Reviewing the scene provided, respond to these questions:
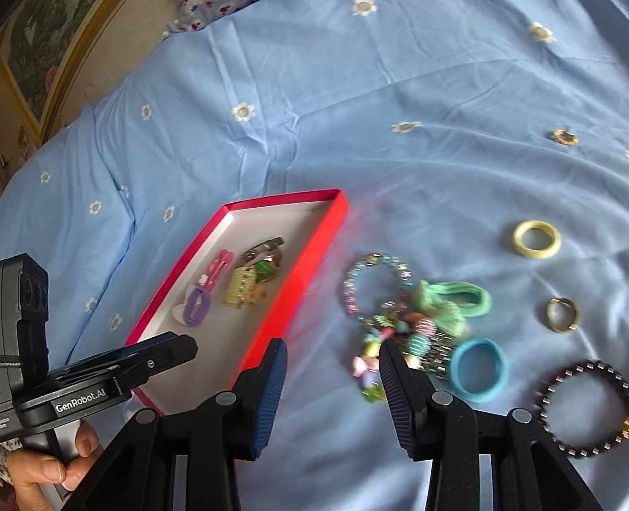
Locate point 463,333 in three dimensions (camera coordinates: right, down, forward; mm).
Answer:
(93, 48, 152)

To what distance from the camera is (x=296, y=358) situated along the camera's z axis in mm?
198

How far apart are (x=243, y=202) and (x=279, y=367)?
1.058ft

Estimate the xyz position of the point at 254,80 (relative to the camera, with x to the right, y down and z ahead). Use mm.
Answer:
(-127, -361, 482)

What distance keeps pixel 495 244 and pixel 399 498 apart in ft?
0.598

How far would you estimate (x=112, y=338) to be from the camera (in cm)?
42.4

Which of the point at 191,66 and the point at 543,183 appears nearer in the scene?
the point at 543,183

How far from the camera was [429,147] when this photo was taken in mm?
296

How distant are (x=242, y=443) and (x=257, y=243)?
0.959 ft

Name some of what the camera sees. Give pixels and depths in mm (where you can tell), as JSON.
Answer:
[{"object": "green scrunchie", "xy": [449, 316], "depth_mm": 152}, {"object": "yellow ring", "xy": [536, 239]}, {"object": "red-rimmed box", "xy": [324, 239], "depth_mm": 270}, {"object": "gold ring", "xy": [562, 315]}, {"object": "small beaded ring", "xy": [564, 137]}, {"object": "dark beaded bracelet", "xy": [592, 408]}]

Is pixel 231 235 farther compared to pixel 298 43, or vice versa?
pixel 298 43

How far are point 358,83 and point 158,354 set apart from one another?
1.614ft

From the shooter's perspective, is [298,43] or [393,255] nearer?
[393,255]

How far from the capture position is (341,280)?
23.7 centimetres

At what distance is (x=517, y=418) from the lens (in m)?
0.056

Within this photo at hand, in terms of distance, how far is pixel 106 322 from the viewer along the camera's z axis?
19.26 inches

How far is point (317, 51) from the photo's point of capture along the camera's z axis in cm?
43.0

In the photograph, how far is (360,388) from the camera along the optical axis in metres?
0.157
